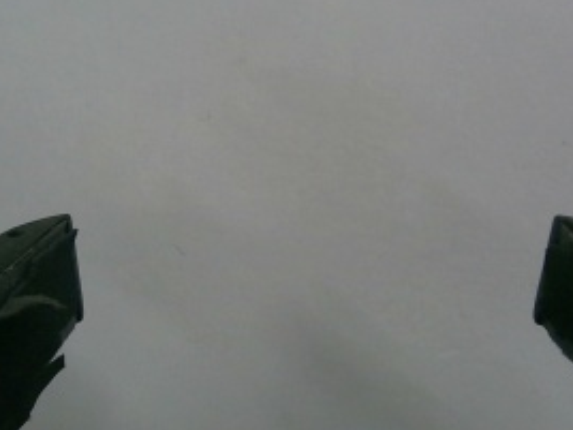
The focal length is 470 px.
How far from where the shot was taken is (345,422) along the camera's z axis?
0.487 ft

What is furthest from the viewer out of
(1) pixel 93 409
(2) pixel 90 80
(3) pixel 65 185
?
(2) pixel 90 80

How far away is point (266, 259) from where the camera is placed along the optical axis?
0.563ft

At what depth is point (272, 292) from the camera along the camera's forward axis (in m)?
0.167

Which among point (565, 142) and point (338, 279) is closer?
point (338, 279)

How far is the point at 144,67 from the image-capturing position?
211 mm

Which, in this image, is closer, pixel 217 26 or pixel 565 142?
pixel 565 142

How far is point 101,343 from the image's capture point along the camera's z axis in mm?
157

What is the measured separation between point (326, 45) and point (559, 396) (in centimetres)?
16.7

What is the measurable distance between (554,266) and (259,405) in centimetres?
10.0

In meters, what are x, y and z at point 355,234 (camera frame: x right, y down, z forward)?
(0.026, 0.007, 0.177)

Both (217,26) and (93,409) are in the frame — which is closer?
(93,409)

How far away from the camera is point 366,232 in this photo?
178mm

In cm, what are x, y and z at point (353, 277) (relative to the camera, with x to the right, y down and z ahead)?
(2.4, 2.2, 17.0)

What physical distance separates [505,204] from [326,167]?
71 millimetres

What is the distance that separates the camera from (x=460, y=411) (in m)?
0.151

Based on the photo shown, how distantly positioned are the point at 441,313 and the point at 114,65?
17.6 centimetres

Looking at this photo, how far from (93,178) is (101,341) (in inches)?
2.61

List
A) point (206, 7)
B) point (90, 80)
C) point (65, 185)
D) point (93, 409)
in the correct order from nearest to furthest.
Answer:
point (93, 409), point (65, 185), point (90, 80), point (206, 7)

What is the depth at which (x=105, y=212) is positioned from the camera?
17.8cm

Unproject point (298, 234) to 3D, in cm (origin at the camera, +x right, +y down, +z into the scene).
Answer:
(0.4, 0.7, 17.6)

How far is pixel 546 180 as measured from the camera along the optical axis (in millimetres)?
190

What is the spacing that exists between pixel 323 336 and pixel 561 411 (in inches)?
3.06
